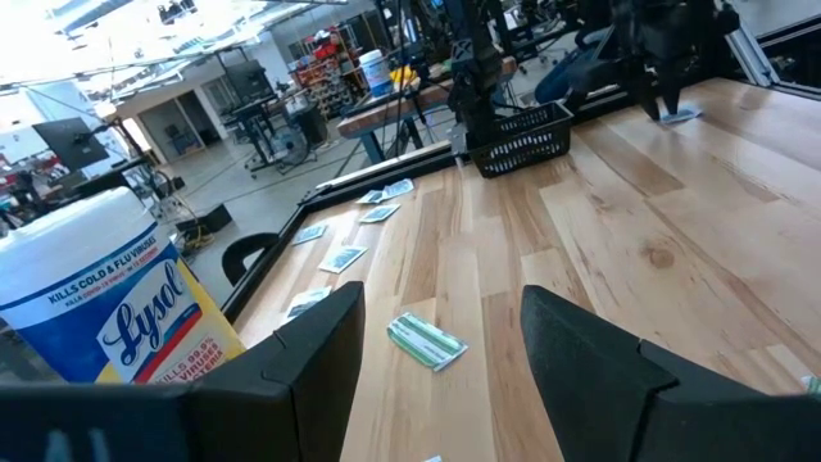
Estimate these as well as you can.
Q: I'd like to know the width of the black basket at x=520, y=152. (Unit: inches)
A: 6.0 inches
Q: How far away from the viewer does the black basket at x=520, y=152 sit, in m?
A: 0.643 meters
